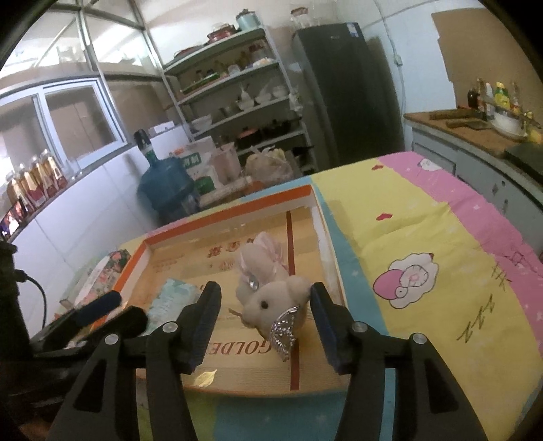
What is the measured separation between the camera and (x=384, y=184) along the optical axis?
0.842 ft

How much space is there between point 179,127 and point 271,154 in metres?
1.089

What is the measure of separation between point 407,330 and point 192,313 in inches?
5.42

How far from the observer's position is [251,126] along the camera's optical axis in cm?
188.3

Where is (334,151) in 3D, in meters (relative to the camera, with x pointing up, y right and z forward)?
(0.721, 0.602, 1.718)

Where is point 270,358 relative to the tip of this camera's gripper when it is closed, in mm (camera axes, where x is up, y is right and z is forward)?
(-58, 1, 6)

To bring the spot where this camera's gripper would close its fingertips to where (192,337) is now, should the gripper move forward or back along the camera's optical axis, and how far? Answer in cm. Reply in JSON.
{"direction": "back", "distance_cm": 6.0}

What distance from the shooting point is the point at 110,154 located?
2.596 feet

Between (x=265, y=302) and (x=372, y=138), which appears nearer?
(x=265, y=302)

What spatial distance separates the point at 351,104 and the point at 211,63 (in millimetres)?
1409

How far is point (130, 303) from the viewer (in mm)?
248

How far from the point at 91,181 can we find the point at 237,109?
4.761 ft

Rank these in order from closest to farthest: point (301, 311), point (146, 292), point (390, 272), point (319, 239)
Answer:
point (301, 311) → point (390, 272) → point (319, 239) → point (146, 292)

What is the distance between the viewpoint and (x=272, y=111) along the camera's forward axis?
1.798 meters

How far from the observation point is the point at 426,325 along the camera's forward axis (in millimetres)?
105

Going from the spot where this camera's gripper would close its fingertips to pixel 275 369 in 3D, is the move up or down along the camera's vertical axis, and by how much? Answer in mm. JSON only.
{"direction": "down", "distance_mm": 62}

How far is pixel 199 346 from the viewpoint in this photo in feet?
0.237

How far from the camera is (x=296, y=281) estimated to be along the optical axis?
0.391 ft

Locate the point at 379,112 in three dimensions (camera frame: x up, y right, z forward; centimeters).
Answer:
(103.7, 97.8, 141.5)

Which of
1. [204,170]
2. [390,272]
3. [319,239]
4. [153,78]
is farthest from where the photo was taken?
[153,78]

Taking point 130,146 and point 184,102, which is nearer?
point 130,146

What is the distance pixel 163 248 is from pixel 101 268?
12.0 cm

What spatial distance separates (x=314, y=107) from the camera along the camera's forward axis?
1711 millimetres

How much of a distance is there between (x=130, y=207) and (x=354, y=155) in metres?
1.729

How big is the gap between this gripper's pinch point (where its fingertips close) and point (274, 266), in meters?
0.019

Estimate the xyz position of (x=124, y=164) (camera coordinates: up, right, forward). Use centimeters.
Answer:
(34.8, -73.4, 85.3)

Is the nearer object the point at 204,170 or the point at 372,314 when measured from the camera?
the point at 372,314
